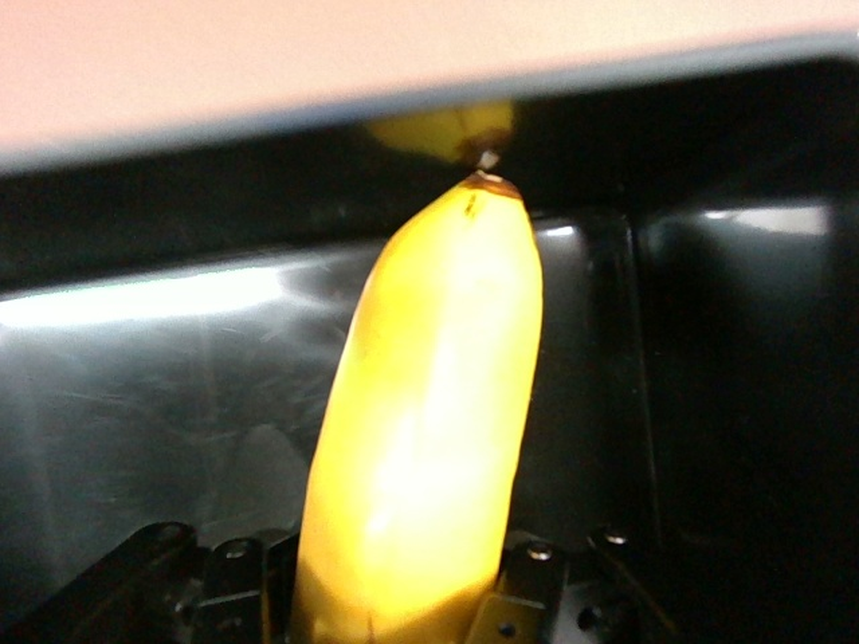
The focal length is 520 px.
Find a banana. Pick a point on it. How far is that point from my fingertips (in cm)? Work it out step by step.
Where the fingertips would meet: pixel (401, 524), depth ≈ 16.4 cm
Banana: pixel (416, 459), depth ≈ 10.4 cm
Forward = object depth − fingertip depth = 10.4 − 16.4 = -6.0 cm
Right of the fingertips ≈ 0.7 cm
Down from the fingertips ≈ -3.6 cm
Total distance = √(forward² + right² + down²) = √((-6.0)² + 0.7² + (-3.6)²) = 7.0 cm
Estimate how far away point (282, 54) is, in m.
0.174
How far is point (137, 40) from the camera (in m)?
0.175
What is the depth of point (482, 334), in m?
0.108
